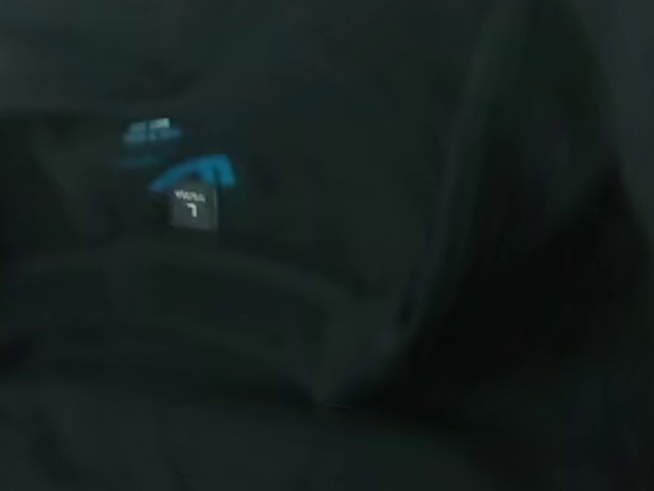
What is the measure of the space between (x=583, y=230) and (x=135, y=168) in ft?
0.482

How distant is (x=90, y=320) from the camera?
0.393 meters

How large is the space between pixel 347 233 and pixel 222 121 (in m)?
0.059

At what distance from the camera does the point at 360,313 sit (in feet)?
1.088

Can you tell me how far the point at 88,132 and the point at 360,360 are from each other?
5.23 inches

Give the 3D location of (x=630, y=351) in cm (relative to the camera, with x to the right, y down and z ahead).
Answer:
(6.5, 2.3, 29.1)

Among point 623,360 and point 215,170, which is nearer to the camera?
point 623,360

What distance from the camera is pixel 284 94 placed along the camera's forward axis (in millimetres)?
368

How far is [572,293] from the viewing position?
0.991ft

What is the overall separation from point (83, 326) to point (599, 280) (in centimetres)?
16.3

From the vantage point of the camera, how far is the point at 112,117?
0.406m

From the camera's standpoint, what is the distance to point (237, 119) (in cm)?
37.6

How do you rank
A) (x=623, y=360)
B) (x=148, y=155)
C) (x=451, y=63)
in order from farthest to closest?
(x=148, y=155) → (x=451, y=63) → (x=623, y=360)

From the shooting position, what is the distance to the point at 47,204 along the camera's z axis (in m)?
0.415

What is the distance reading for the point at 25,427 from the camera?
0.397 metres

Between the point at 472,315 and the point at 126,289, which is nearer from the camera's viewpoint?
the point at 472,315

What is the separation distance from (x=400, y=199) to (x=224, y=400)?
71 millimetres

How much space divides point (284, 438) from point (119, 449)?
0.185 ft

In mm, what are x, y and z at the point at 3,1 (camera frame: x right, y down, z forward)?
(-112, -85, 466)

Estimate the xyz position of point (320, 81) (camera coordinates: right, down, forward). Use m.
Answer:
(-0.002, -0.044, 0.363)

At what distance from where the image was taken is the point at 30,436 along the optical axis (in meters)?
0.395

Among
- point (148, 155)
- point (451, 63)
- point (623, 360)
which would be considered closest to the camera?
point (623, 360)
